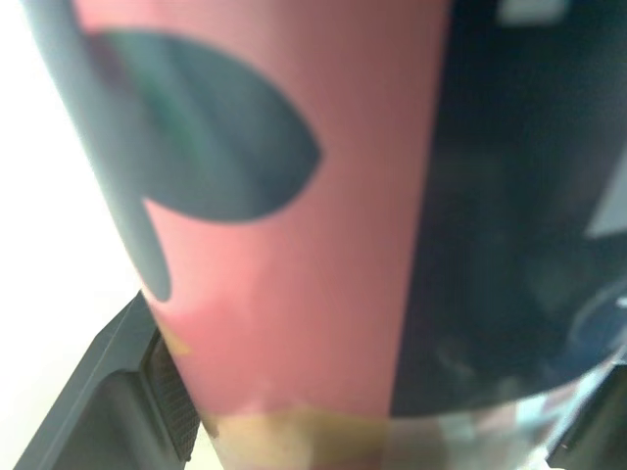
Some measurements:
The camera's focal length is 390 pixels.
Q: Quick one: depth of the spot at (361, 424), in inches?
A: It's roughly 2.8 in from the lens.
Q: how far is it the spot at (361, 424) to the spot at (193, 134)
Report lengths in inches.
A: About 2.3 in apart.
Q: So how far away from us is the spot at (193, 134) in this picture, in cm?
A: Maybe 4.9 cm.
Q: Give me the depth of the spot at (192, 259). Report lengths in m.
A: It's about 0.061 m away.
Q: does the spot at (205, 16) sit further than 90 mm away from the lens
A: No.
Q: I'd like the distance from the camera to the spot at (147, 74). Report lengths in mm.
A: Maybe 47 mm.
